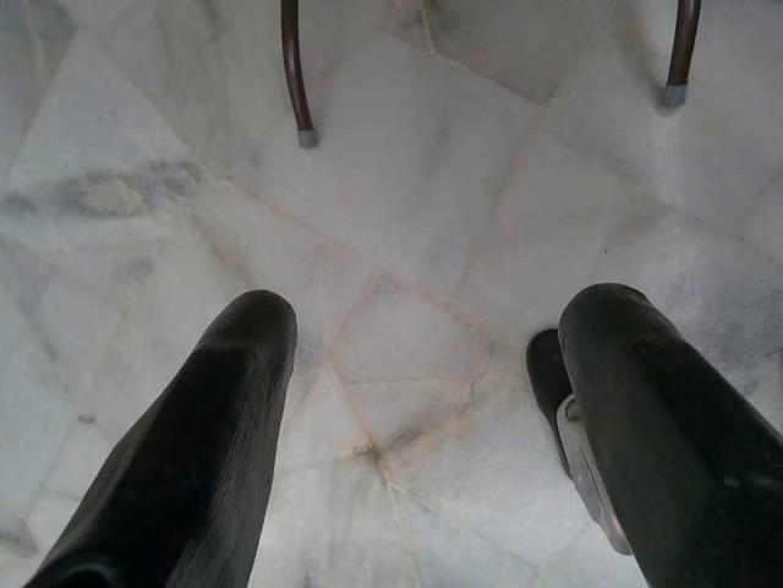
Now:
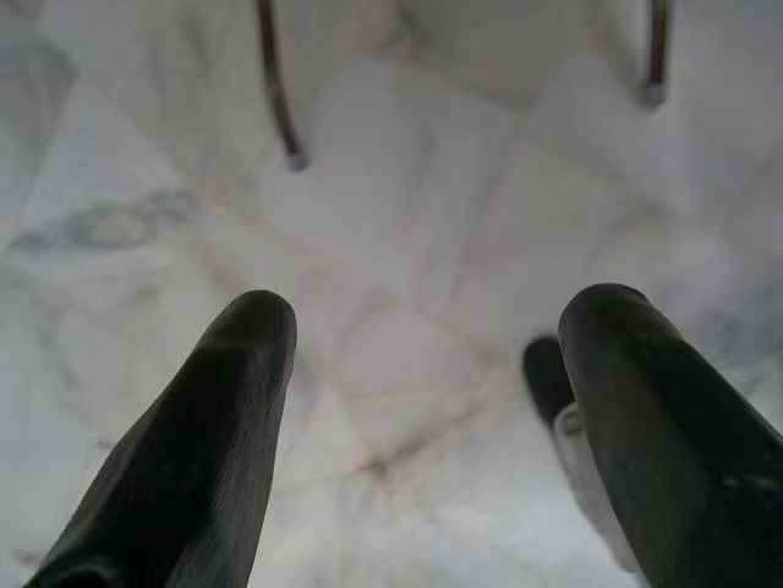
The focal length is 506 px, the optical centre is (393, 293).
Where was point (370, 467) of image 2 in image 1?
[365, 453]
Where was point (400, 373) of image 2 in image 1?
[402, 359]
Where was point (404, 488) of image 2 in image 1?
[399, 476]
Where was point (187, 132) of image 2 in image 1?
[193, 102]
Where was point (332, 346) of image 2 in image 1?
[333, 329]
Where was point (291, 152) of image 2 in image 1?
[302, 129]
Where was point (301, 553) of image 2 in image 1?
[289, 538]
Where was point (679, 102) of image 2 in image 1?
[696, 106]
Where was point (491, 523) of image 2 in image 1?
[485, 514]
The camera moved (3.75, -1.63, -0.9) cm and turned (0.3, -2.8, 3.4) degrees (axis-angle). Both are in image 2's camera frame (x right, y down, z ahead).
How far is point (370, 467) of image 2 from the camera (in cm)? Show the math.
Same point in image 1: (365, 453)
Lens distortion: small
With the camera's turn undone = (365, 453) rotated by (-0.3, 2.8, -3.4) degrees = (399, 456)
Shift in x = 399 - 370 = 29 px
Pixels from centre = 399 - 393 = 6 px
Depth = (focal length * move right - pixels from centre * move ahead) / shift = (506 * 3.75 - 6 * (-0.9)) / 29 = (1897.5 - (-5.4)) / 29 = 1902.9 / 29 = 65.6 cm
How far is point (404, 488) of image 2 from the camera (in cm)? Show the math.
Same point in image 1: (399, 476)
Lens distortion: small
With the camera's turn undone = (399, 476) rotated by (-0.3, 2.8, -3.4) degrees = (435, 478)
Shift in x = 435 - 404 = 31 px
Pixels from centre = 435 - 393 = 42 px
Depth = (focal length * move right - pixels from centre * move ahead) / shift = (506 * 3.75 - 42 * (-0.9)) / 31 = (1897.5 - (-37.8)) / 31 = 1935.3 / 31 = 62.4 cm
